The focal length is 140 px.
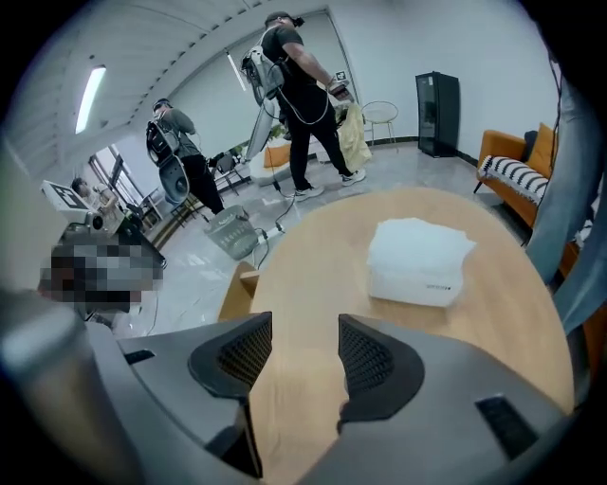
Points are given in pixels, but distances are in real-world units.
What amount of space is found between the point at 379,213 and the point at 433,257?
0.184m

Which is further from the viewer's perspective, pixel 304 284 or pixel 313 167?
pixel 313 167

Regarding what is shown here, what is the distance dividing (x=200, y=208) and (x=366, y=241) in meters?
3.441

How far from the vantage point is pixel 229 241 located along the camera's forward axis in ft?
3.037

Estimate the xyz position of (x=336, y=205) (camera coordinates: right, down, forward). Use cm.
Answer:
(7.7, -9.6, 33.0)

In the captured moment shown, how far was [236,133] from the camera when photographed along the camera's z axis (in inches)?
85.26

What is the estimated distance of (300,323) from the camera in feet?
0.577

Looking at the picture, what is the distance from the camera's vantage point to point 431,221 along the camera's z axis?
210 mm

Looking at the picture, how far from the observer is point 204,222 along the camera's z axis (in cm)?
198.2

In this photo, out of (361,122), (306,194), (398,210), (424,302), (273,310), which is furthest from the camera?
(306,194)

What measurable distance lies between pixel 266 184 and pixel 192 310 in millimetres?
1875

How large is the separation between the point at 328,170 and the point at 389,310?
192.3 centimetres

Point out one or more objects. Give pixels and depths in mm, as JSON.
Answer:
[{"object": "white tissue pack", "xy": [419, 261], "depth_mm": 108}]

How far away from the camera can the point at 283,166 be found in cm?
193.5

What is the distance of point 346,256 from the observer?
0.225 meters

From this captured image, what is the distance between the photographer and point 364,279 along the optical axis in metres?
0.188

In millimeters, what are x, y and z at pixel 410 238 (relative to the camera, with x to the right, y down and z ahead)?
(103, -7, 120)

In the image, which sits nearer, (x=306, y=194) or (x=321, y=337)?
(x=321, y=337)
